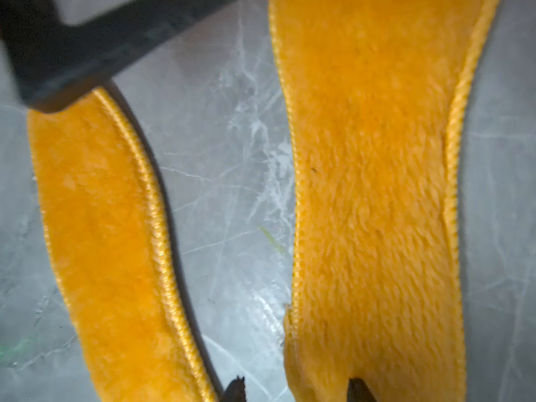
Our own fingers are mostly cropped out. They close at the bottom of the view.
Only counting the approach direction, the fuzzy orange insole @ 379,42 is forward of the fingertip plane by 5.2 cm.
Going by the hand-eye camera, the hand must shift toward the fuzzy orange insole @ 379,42 up.
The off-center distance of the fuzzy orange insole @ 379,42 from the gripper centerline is 2.7 cm to the right.
